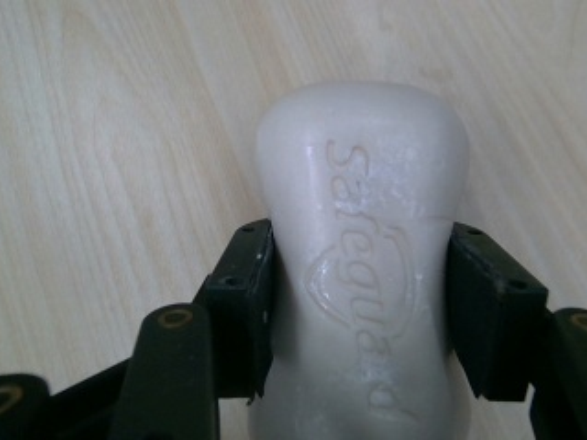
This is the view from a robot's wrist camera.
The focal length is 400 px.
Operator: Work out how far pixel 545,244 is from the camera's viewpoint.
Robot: ~139 mm.
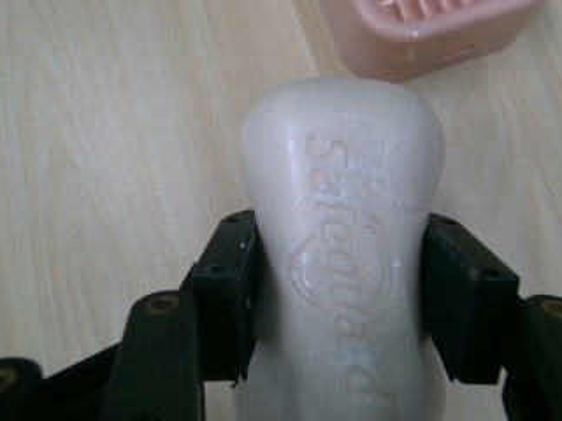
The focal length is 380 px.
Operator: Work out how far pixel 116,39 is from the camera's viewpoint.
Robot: ~174 mm.
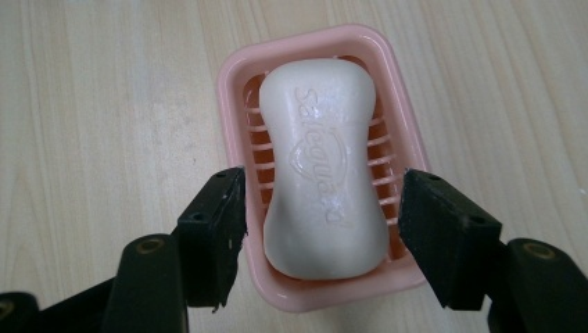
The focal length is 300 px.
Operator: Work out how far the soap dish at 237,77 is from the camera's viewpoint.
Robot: ~140 mm.
